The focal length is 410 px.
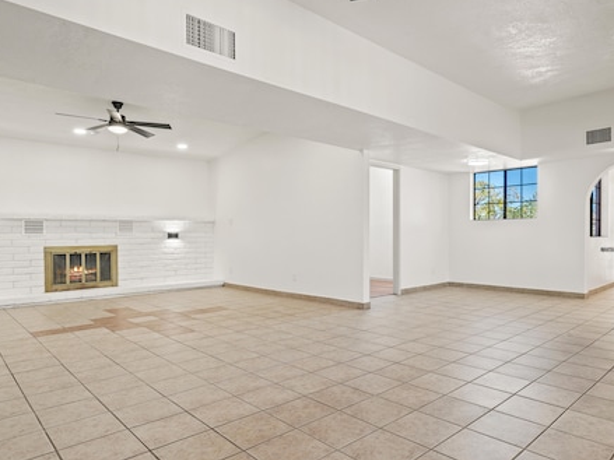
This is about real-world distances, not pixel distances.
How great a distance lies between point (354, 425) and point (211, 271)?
26.2 feet

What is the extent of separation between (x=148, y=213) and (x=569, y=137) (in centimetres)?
824

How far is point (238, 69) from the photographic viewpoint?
3212mm

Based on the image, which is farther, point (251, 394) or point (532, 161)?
point (532, 161)

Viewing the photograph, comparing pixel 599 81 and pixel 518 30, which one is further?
pixel 599 81

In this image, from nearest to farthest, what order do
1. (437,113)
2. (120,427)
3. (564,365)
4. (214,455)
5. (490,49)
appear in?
(214,455)
(120,427)
(564,365)
(490,49)
(437,113)

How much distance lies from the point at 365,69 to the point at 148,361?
355 cm

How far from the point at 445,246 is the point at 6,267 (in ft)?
26.8

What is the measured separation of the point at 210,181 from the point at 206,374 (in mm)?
7161

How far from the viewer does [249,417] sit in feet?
8.75

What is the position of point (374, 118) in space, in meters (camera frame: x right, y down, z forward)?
(0.72, -1.18, 4.25)

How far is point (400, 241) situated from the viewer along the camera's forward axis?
7.42 meters

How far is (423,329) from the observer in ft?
15.8

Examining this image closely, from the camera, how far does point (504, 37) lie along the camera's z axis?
12.9ft

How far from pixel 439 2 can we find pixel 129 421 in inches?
156

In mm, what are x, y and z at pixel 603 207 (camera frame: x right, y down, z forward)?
(5848, -440, 7449)

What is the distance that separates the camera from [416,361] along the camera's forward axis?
3.63 metres

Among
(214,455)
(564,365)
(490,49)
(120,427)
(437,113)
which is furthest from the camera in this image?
(437,113)

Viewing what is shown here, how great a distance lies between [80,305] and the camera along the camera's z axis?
742cm

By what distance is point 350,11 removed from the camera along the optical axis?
364 centimetres

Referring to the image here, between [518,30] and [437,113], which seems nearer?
[518,30]

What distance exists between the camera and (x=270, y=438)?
7.78 feet

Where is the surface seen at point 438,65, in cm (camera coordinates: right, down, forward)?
(156, -195, 468)
